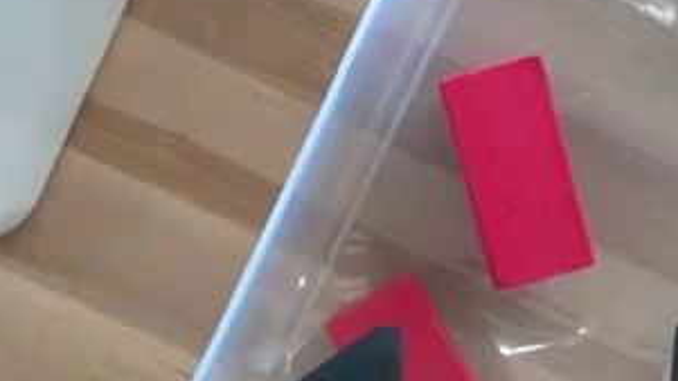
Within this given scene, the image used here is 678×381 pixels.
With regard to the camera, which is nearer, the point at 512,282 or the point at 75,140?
the point at 512,282

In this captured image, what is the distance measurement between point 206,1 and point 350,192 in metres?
0.07

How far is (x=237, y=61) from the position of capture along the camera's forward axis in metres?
0.24

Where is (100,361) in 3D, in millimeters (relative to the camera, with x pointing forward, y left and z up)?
(251, 75, -56)

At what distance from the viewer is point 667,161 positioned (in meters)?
0.23

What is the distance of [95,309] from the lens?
251 mm

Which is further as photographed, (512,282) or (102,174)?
(102,174)

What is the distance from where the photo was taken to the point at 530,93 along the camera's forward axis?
19.7 centimetres

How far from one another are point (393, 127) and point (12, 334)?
0.14 metres

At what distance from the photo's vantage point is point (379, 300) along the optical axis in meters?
0.22

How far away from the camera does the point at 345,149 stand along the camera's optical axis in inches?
9.45

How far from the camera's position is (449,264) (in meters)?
0.24

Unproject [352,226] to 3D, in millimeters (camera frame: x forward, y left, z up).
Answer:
(242, -5, -12)

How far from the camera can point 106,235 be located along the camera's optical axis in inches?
9.83

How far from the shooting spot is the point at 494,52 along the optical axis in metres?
0.23

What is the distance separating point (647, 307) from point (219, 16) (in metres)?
0.17

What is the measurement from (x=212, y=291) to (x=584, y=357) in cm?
12.6

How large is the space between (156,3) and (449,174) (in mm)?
105

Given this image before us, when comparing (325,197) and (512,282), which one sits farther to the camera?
(325,197)

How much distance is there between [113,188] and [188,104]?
36mm

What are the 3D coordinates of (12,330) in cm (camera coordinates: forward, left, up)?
(25.3, 10.2, -4.5)
